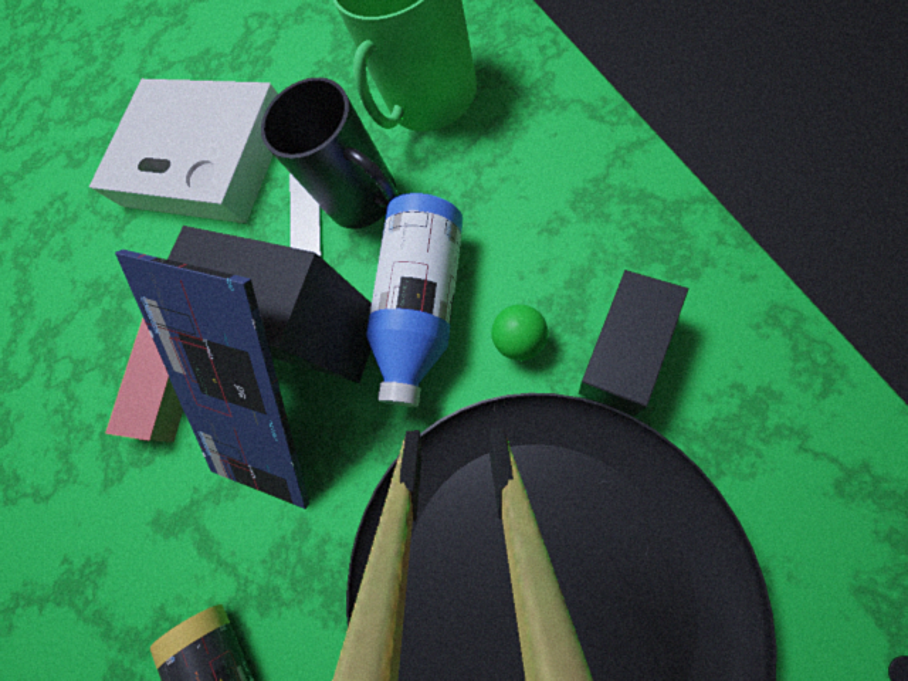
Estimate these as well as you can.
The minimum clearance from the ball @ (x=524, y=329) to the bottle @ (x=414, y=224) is 3.2 cm.
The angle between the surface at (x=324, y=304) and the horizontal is 90 deg.
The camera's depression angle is 69 deg.
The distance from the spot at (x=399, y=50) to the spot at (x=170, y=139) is 27.4 cm.
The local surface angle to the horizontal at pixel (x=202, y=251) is 0 deg.
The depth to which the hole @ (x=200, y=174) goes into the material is 0.5 cm.
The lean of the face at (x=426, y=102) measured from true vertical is 2 deg.
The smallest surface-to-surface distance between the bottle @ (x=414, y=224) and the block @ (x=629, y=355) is 10.2 cm.
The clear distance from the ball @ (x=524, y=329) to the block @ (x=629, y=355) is 3.4 cm.
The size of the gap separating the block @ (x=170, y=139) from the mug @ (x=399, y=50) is 11.2 cm.
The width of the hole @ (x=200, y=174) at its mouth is 3.3 cm.
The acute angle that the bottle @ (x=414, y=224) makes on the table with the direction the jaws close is 82 deg.
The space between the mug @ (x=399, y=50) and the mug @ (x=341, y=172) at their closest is 1.1 cm.
